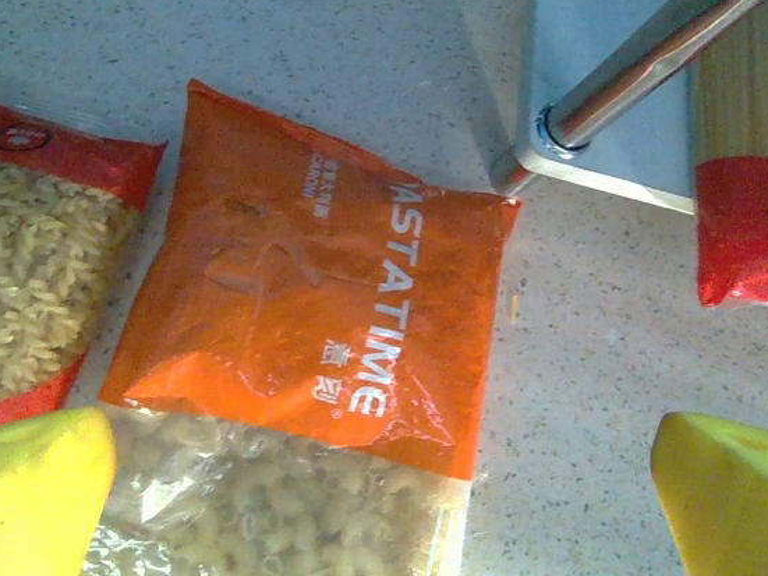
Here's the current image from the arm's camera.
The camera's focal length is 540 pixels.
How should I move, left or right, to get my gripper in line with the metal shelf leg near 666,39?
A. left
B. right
B.
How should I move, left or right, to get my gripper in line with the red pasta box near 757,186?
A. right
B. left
A.
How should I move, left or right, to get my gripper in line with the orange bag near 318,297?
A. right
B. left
B.
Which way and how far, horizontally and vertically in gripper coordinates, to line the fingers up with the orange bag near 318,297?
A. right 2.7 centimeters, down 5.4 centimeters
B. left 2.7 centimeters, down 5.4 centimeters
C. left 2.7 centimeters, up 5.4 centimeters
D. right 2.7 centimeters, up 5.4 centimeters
B.
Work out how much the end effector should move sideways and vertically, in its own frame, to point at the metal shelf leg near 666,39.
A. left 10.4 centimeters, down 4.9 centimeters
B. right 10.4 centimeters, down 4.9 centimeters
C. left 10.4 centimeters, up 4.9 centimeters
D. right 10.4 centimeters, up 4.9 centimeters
D.
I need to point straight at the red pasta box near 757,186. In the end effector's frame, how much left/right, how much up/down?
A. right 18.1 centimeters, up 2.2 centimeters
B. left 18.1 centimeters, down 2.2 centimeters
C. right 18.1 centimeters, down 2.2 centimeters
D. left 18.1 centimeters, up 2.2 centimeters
C.
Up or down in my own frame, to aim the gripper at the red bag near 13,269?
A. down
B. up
A.
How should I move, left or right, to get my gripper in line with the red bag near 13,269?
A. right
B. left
B.
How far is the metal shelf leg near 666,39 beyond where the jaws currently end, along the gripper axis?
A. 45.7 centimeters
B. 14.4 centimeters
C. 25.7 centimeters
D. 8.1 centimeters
B.
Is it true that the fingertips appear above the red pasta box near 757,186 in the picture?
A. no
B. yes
A.
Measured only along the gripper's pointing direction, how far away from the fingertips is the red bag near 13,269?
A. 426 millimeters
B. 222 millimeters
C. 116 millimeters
C.
